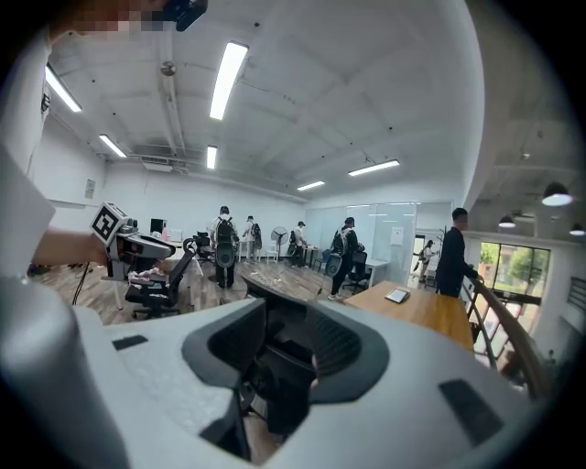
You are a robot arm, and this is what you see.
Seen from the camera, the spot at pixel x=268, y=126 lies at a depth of 9 feet.
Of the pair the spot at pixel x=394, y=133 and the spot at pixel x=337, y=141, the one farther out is the spot at pixel x=337, y=141.
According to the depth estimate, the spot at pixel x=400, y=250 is 10 feet from the camera.
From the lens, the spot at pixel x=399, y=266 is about 10 feet away.
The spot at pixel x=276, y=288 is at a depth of 10 feet.
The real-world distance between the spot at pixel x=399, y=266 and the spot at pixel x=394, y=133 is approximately 10 feet.
